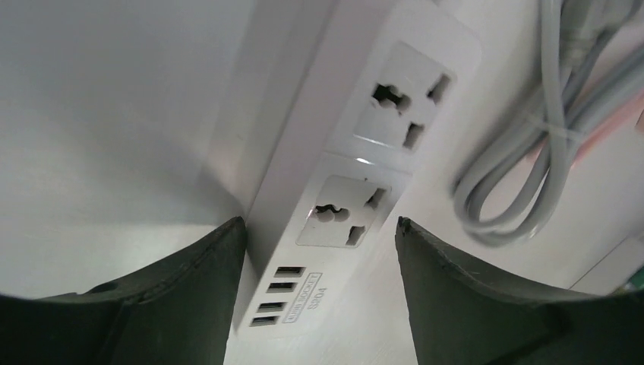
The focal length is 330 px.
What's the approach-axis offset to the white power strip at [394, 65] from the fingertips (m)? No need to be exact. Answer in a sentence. Along the tool axis, the white power strip at [394, 65] sits beyond the tool tip by 0.02 m.
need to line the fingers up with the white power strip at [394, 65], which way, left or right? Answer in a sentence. For alignment with the white power strip at [394, 65], the direction of travel is right.
